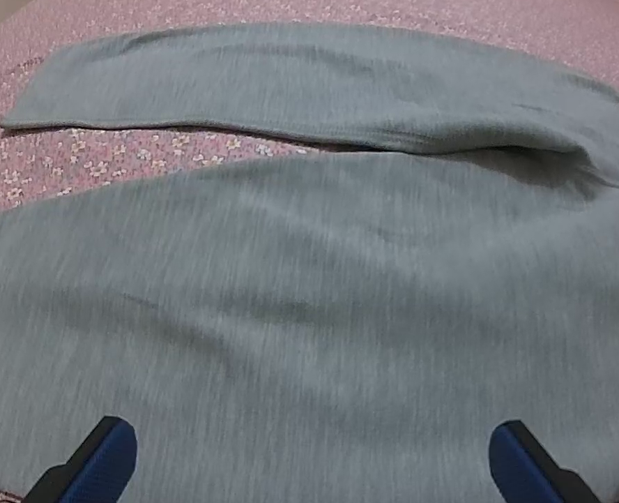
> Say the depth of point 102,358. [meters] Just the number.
0.147
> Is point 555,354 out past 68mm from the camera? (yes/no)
Yes
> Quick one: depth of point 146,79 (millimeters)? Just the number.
277
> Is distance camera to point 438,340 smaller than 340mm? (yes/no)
Yes
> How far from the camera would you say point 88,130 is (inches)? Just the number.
9.5
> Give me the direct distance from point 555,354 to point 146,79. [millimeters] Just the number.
301
